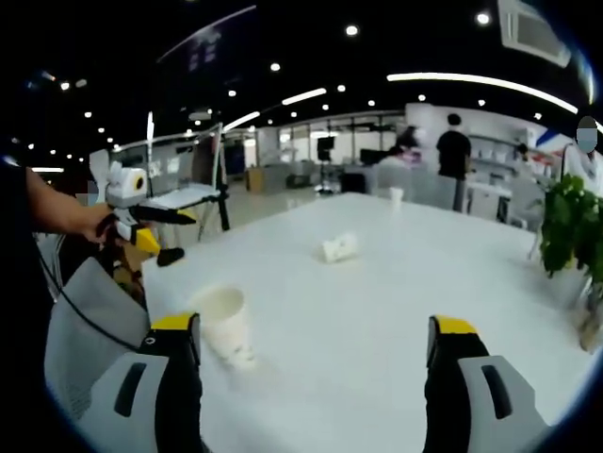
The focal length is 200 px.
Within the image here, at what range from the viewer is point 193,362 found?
0.201ft

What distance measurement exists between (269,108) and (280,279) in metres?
5.828

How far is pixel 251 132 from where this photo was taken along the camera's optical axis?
552.5 cm

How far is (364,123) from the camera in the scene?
5.056 meters

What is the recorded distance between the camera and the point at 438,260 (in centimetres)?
44.6

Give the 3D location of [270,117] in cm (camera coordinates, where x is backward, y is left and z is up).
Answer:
(-553.1, 129.5, 352.3)

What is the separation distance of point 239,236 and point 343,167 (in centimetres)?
516.0

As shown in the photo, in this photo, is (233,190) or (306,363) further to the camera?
(233,190)

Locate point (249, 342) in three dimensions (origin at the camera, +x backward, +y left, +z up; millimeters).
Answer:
(-205, 75, -136)

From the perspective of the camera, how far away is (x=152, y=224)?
0.287 metres

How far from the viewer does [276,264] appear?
0.479 metres

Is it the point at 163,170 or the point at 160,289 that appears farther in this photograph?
the point at 163,170

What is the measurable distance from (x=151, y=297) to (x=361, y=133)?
5.960 metres

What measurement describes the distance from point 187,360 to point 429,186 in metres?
1.367

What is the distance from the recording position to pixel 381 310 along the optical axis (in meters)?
0.315

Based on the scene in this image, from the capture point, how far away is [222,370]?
0.202 meters

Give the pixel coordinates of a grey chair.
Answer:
(80,330)

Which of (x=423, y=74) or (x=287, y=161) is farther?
(x=287, y=161)
